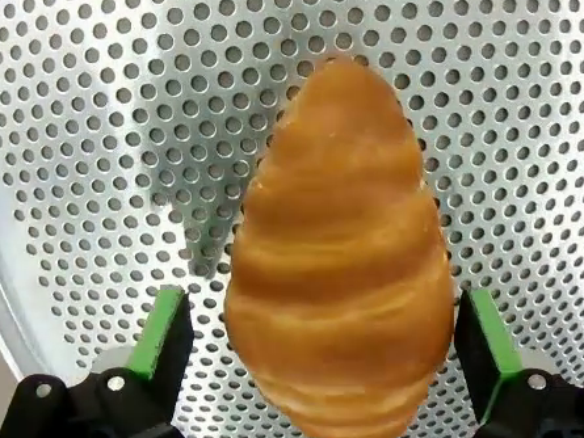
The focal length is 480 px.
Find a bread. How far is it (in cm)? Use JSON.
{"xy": [339, 310], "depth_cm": 11.6}
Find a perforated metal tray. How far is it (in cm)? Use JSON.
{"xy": [114, 29], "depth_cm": 13.0}
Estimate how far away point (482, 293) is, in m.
0.130
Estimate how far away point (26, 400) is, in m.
0.078
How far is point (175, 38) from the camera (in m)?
0.133
